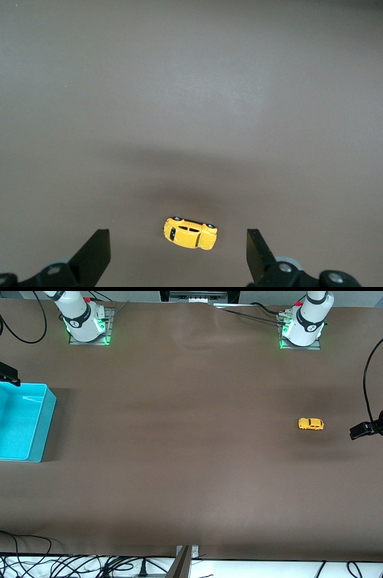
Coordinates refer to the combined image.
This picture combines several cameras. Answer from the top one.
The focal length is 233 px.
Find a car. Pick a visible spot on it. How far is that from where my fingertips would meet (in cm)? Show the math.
Where the fingertips would meet: pixel (179, 233), depth ≈ 16.4 cm
Car: pixel (190, 233), depth ≈ 43.6 cm
Forward = object depth - fingertip depth = 43.6 - 16.4 = 27.2 cm
Right of the fingertips ≈ 0.5 cm
Down from the fingertips ≈ 10.3 cm
Distance = √(forward² + right² + down²) = √(27.2² + 0.5² + 10.3²) = 29.1 cm
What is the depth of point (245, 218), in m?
0.465
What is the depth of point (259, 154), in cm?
44.9
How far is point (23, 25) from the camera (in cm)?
43.5
